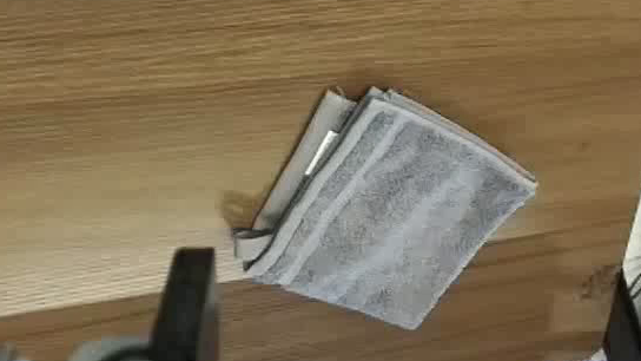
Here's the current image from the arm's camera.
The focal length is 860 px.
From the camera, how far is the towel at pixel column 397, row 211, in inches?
27.7 in
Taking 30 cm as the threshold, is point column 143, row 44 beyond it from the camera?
yes
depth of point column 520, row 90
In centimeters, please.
67.6 cm
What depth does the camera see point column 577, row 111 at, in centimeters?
70.2 cm
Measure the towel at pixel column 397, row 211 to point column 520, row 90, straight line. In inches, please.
5.4 in
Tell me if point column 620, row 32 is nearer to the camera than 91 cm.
yes
